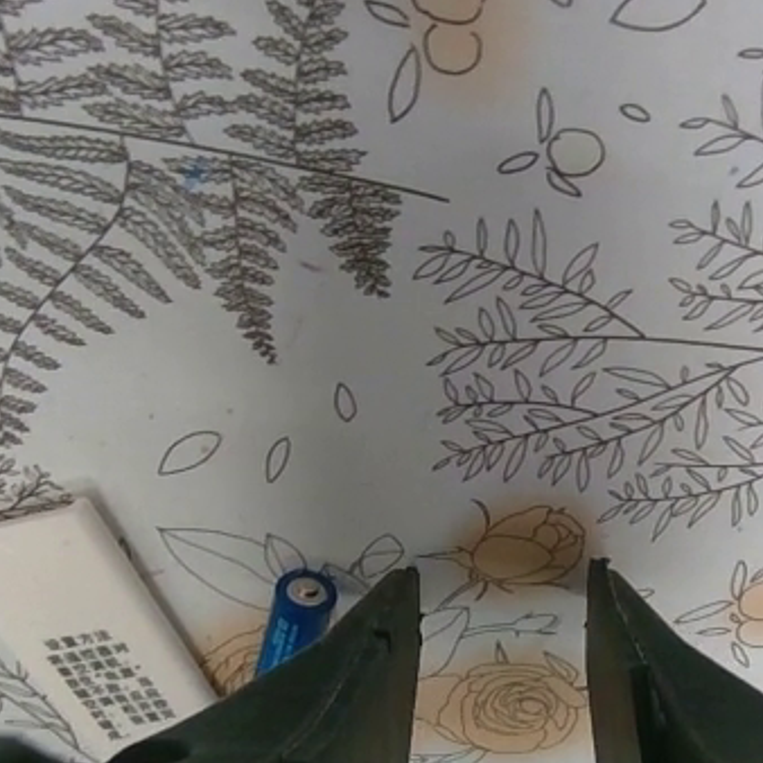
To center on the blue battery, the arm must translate left.
